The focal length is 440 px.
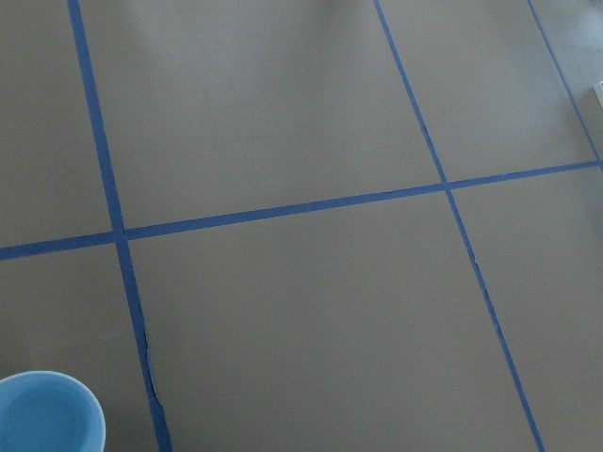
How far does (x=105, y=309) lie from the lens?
1.146 ft

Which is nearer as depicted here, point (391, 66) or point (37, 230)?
point (37, 230)

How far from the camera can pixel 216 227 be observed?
412mm

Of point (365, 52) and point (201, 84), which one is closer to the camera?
point (201, 84)

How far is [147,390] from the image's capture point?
0.345 metres

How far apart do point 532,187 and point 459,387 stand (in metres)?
0.338

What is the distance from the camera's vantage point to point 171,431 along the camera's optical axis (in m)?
0.343

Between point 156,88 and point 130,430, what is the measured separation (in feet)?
1.008

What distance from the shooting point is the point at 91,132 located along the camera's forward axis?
0.387 m

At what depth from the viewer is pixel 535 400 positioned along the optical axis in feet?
1.721

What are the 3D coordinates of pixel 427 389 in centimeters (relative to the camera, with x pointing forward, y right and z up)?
(46.1, 13.2, -16.9)

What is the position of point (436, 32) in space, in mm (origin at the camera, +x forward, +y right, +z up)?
(664, 204, 298)

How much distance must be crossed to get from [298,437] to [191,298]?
15.4cm

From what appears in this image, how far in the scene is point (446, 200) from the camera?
56.2 cm

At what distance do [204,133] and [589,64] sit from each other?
32.49 inches

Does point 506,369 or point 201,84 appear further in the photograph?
point 506,369

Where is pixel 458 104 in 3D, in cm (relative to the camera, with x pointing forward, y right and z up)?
(63.4, 22.6, 17.9)

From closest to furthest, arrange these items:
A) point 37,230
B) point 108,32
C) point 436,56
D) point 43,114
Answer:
point 37,230 → point 43,114 → point 108,32 → point 436,56

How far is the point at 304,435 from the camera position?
389 millimetres

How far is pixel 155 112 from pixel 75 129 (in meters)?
0.073

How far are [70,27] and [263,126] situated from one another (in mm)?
202

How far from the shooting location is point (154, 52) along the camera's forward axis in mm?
439

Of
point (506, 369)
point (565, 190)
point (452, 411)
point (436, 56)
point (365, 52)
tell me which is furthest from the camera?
point (565, 190)
